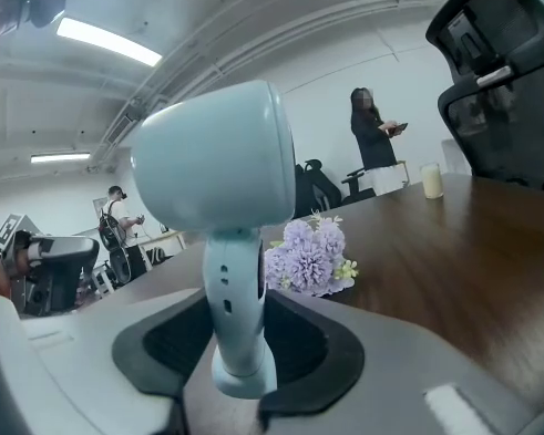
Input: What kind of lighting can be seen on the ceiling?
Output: Bright white strip lights
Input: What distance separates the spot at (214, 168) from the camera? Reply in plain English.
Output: 67 mm or so.
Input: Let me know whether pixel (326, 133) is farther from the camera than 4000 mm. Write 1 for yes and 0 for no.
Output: 0
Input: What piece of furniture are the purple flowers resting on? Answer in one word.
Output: Table
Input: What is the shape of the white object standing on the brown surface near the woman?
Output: Cylindrical
